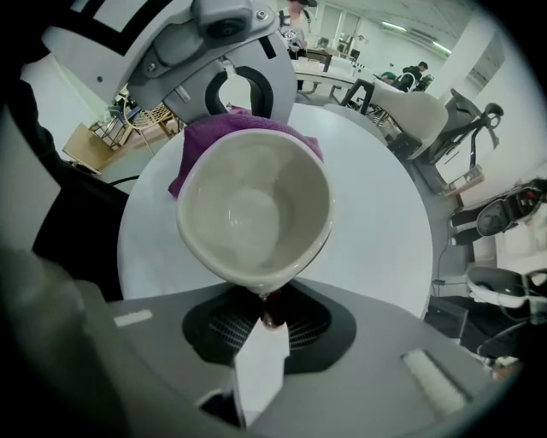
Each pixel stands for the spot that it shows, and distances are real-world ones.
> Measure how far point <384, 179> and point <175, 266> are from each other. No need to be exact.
310 millimeters.
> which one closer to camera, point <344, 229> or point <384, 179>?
Point <344, 229>.
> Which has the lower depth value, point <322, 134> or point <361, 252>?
Point <361, 252>.
